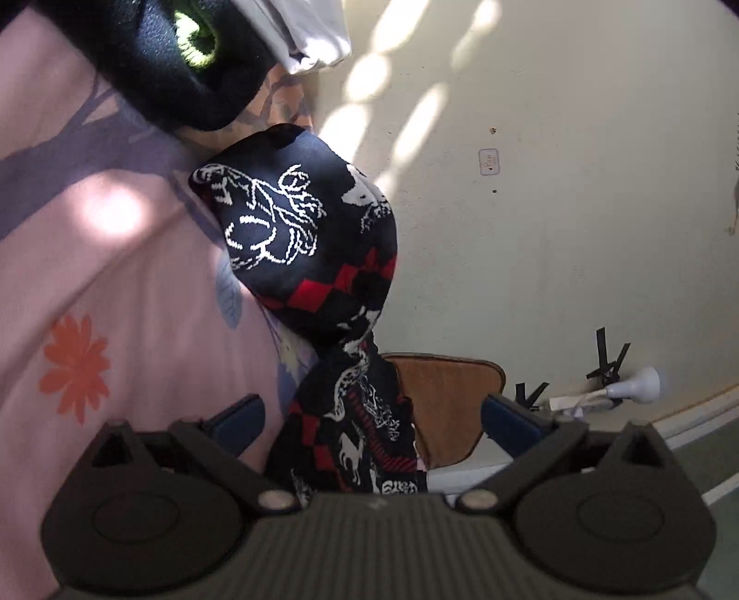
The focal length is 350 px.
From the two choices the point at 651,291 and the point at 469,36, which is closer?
the point at 469,36

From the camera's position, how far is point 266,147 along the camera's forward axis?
17.9 centimetres

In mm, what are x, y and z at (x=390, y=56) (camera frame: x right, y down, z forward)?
(14, -275, 288)

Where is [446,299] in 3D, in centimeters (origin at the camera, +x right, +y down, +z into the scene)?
(9.7, -2.3, 47.7)

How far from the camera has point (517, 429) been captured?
0.104 metres

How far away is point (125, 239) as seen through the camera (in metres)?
0.095

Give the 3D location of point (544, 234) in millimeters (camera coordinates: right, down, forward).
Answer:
(223, -108, 410)

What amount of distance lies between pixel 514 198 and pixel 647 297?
33.4cm

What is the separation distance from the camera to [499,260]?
438 mm

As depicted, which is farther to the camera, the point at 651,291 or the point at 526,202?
the point at 651,291

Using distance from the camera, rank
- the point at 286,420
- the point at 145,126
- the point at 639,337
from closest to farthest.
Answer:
the point at 145,126
the point at 286,420
the point at 639,337

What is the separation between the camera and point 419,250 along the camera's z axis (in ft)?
1.423

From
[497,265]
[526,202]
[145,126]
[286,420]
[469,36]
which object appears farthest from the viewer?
[497,265]

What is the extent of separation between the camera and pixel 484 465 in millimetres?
777

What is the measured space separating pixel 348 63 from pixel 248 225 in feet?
0.849

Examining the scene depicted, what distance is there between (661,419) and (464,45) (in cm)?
102.0

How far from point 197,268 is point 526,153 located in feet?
1.219

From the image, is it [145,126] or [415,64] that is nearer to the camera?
[145,126]

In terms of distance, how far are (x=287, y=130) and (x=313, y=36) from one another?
0.249 feet

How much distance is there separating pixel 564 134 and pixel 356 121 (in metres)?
0.248

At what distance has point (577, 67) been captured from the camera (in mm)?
267

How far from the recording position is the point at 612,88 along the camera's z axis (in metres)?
0.272

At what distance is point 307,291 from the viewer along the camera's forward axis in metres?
0.202
